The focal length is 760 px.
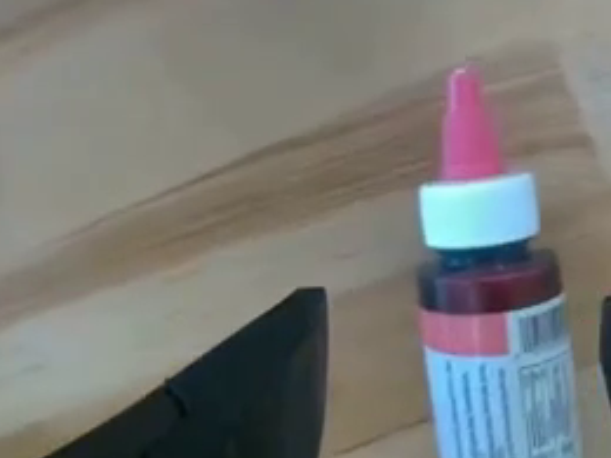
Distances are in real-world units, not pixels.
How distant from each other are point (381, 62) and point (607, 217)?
0.071 metres

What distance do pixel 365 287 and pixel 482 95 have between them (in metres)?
0.059

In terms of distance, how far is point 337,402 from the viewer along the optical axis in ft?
0.691

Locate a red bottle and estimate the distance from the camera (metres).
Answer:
(497, 407), 0.170 metres

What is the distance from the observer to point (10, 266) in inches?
8.57

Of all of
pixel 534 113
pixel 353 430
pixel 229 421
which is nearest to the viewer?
pixel 229 421

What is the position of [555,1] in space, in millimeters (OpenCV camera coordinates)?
(63, -58, 184)

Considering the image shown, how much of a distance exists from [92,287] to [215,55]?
0.071 metres

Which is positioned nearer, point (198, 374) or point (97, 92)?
point (198, 374)

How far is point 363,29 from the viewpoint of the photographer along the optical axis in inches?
7.57

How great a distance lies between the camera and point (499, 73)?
189mm

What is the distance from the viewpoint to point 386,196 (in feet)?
0.652

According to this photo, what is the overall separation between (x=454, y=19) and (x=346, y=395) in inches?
4.10

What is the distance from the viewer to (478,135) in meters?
0.173

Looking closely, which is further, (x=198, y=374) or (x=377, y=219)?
(x=377, y=219)

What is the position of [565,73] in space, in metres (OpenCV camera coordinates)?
(0.067, -0.040, 0.187)

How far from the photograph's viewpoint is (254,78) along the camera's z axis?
7.82 inches

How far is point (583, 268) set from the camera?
0.194 metres
